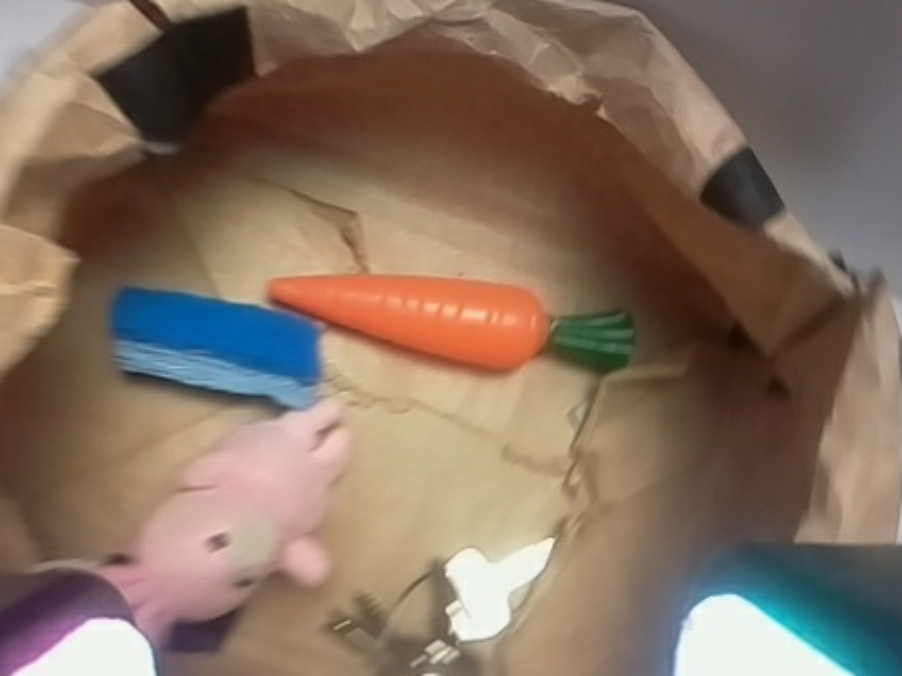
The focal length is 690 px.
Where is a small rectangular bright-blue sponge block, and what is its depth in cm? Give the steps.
Position in the image: (191, 340)
Opposite edges: (111, 321), (320, 366)
Span in the image = √((320 − 111)² + (366 − 321)²) = 214 px
True span ≈ 6.9 cm
Distance from the camera = focal length × true span / span in the image = 690 × 6.9 / 214 = 22.2 cm
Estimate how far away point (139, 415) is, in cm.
24.0
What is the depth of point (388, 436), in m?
0.240
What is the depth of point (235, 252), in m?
0.249
